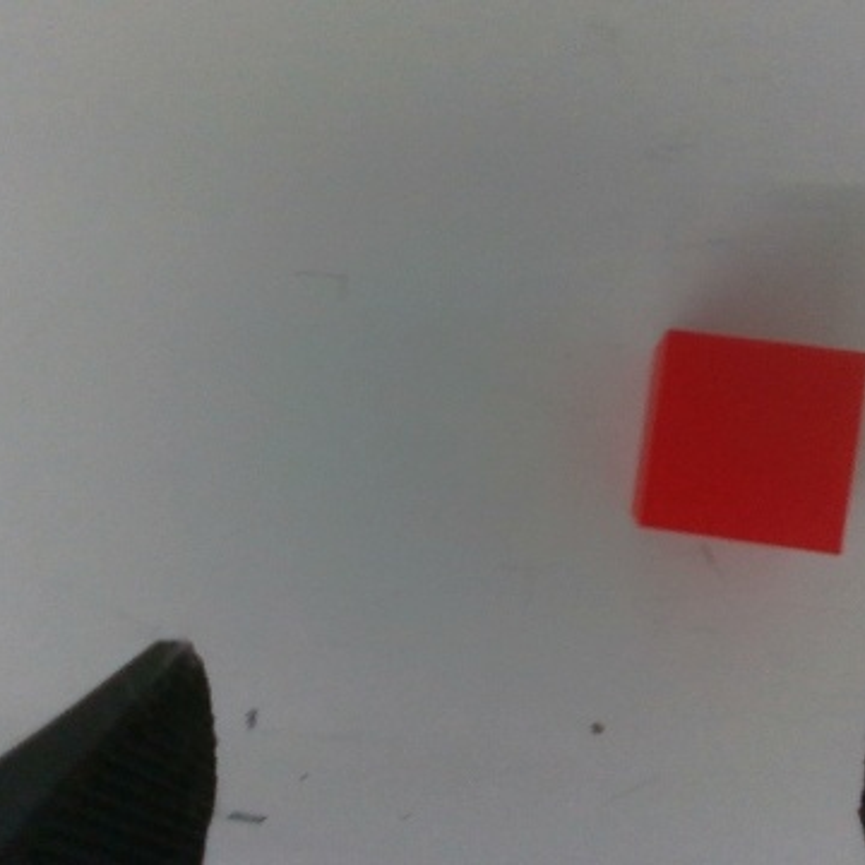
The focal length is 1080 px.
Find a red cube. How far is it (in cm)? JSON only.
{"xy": [755, 409], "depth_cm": 26.2}
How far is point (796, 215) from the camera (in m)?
0.31
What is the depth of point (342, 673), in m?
0.32
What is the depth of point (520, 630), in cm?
31.6
